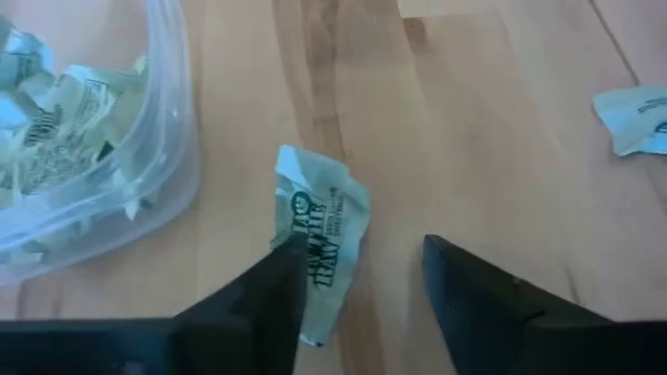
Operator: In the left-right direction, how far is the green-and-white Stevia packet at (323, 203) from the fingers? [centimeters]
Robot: 1.4 centimeters to the left to line up with the green-and-white Stevia packet at (323, 203).
